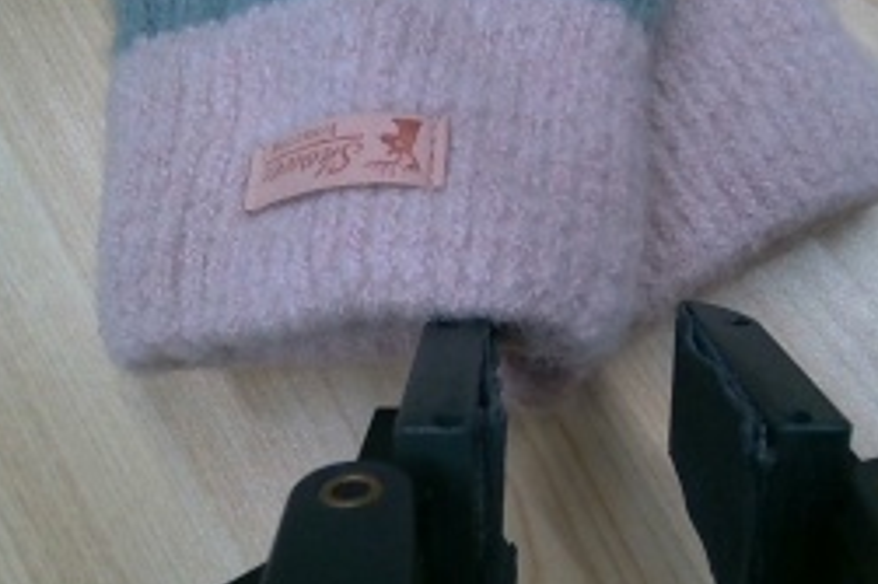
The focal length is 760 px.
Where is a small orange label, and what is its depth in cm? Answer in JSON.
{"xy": [348, 162], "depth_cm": 10.6}
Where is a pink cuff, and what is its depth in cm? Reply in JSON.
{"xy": [376, 208], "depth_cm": 10.4}
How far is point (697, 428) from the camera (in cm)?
8.9
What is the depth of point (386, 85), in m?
0.108
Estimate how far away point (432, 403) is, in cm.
7.2
